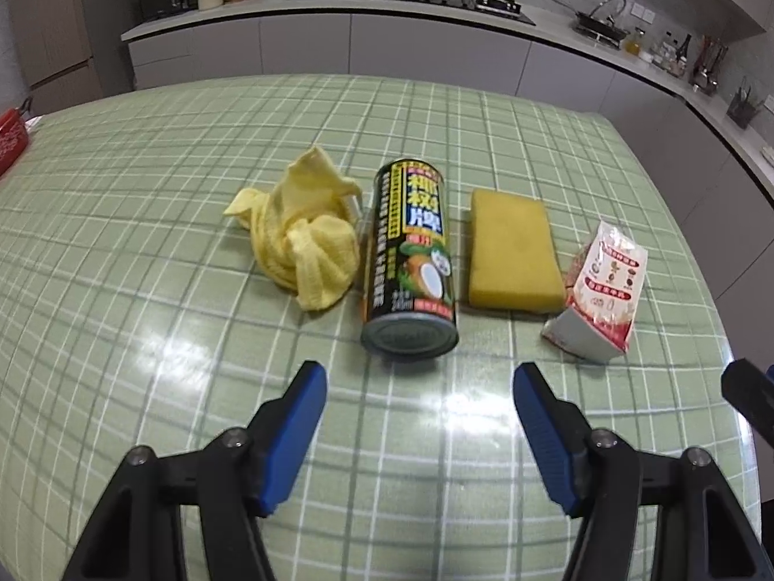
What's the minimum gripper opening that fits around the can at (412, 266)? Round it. 5 cm or so.
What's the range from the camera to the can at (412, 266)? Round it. Somewhere near 18 cm.
